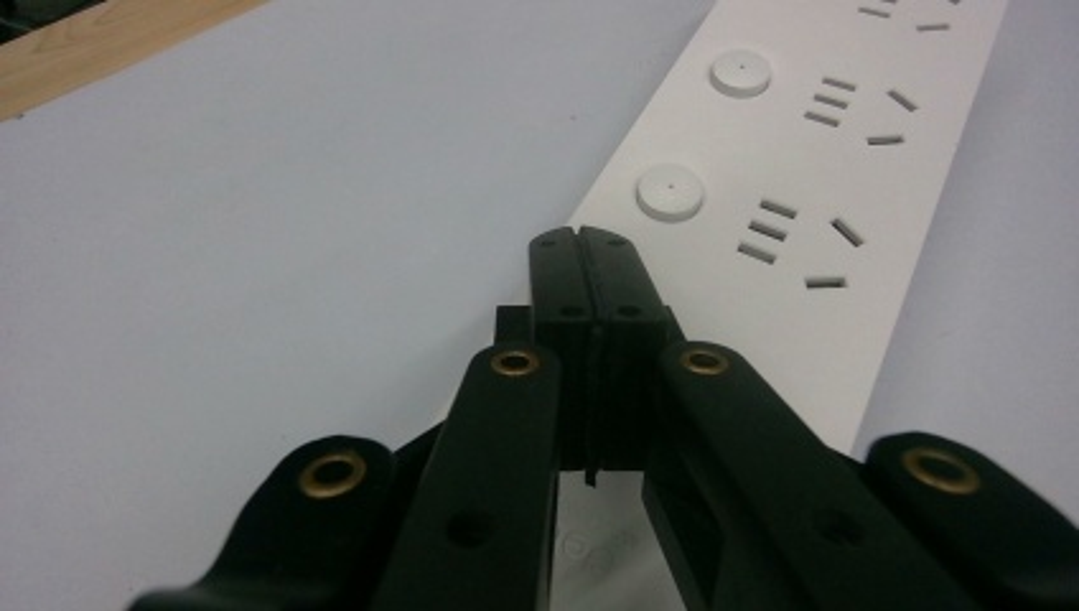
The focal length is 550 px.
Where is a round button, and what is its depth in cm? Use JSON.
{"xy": [739, 70], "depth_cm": 13.7}
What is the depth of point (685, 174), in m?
0.12
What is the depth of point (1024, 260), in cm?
14.1
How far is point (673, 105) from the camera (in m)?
0.14
